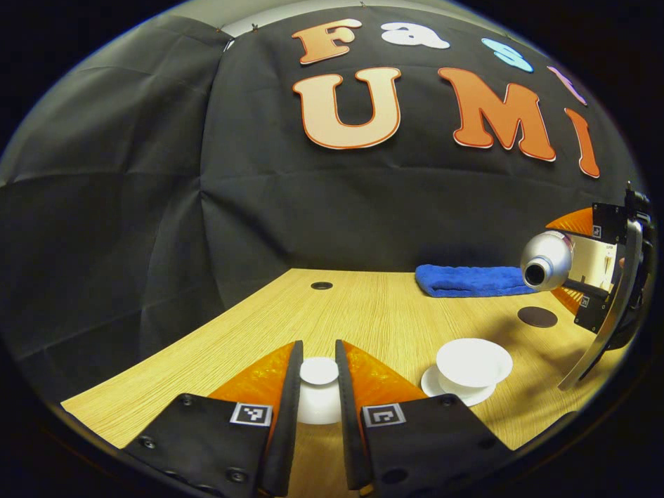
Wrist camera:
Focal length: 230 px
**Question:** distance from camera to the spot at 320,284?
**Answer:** It's 23.4 inches away.

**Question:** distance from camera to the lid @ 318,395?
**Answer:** It's 3.5 inches away.

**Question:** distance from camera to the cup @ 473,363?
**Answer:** It's 6.6 inches away.

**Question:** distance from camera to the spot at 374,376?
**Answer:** It's 3.8 inches away.

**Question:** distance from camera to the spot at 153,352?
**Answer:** It's 14.7 inches away.

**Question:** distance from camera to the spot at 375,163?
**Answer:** It's 22.1 inches away.

